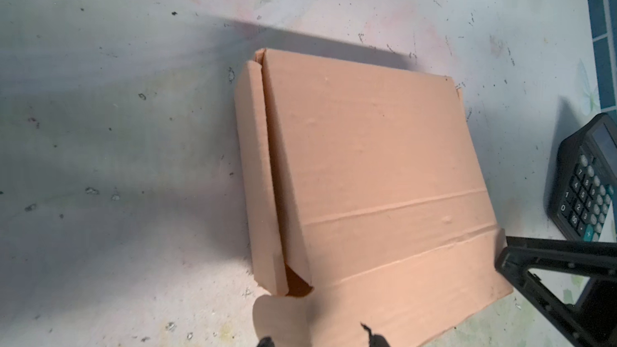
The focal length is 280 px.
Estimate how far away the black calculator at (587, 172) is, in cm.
35.1
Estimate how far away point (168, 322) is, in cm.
14.1
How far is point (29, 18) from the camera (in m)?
0.12
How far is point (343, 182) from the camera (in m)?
0.13
